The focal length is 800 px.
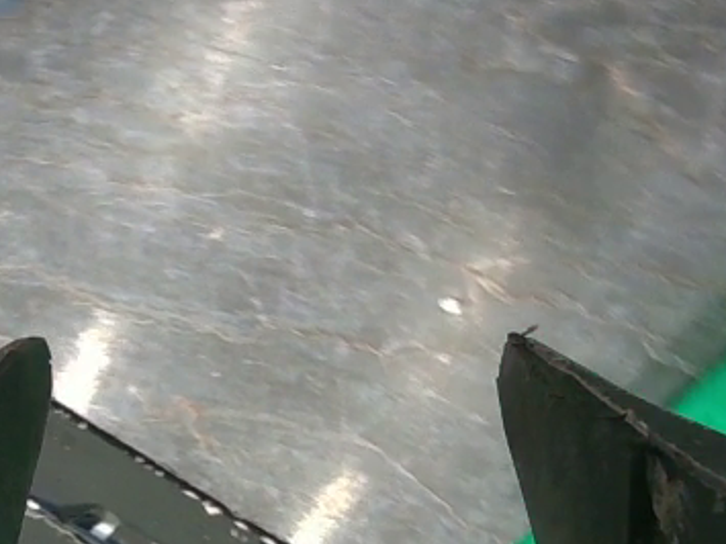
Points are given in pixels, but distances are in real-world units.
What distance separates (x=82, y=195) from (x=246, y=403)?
0.116 m

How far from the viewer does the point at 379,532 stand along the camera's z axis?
368 millimetres

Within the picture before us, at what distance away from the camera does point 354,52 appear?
0.287 m

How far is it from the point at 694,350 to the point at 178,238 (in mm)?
204

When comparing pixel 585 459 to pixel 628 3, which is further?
pixel 628 3

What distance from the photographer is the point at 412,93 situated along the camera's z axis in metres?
0.289

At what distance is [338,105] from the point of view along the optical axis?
0.295 meters

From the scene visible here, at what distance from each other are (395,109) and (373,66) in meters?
0.017

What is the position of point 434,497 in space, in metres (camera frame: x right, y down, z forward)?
(0.030, 0.098, 0.354)

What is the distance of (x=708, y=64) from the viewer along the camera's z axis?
10.56 inches

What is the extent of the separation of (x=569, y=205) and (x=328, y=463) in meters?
0.155

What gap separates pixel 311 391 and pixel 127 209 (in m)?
0.110

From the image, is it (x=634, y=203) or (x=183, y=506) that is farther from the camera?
(x=183, y=506)

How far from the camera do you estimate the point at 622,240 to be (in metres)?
0.296

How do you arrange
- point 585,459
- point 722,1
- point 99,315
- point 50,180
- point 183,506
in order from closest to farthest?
point 585,459 → point 722,1 → point 50,180 → point 99,315 → point 183,506

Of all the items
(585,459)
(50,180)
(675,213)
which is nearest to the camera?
(585,459)

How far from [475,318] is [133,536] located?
8.43 inches

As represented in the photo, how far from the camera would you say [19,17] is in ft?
1.000

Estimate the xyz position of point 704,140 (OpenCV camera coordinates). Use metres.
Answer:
(0.113, -0.044, 0.277)

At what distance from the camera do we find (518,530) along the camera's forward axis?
0.352 meters

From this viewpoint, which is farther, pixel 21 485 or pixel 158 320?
pixel 158 320

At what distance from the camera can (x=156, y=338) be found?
0.351 m

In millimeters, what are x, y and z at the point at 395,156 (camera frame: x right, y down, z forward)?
(12, -43, 299)
